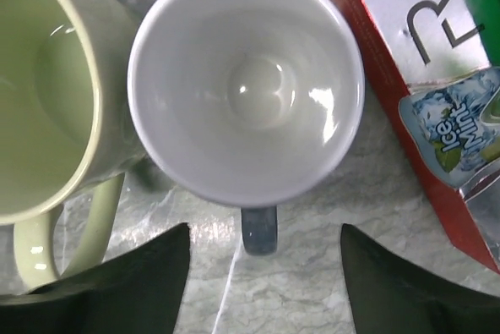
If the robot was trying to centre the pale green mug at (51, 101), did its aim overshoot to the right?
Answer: yes
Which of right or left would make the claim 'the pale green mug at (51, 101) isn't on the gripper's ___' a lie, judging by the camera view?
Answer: left
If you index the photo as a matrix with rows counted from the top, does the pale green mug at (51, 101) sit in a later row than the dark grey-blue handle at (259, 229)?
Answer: no
